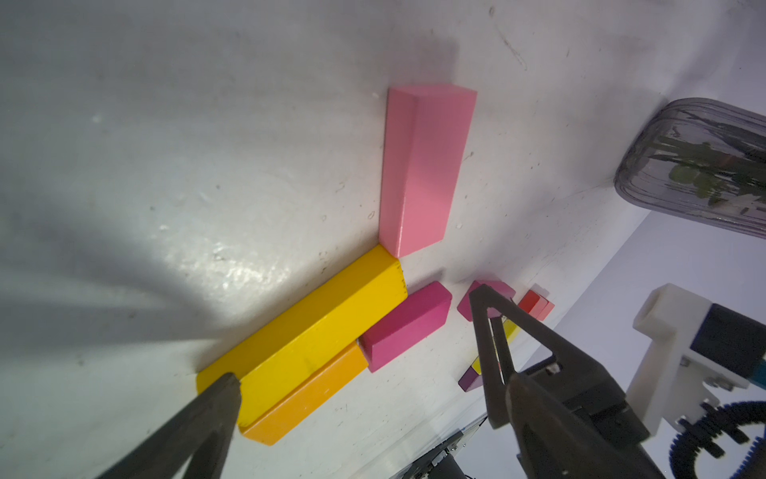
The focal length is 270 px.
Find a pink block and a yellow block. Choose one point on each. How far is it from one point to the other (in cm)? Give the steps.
Pink block: pixel (429, 113), depth ~ 8.3 cm
Yellow block: pixel (275, 360), depth ~ 10.3 cm
Offset across the image ~ 9.7 cm
Depth offset = 10.3 - 8.3 = 2.0 cm
Total distance = sqrt(offset across the image**2 + depth offset**2) = sqrt(9.7**2 + 2.0**2) = 9.9 cm
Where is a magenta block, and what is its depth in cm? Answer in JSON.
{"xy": [464, 308], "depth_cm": 21.1}
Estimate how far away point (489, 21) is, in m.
0.10
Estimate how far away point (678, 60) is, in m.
0.23
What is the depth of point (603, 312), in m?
0.64
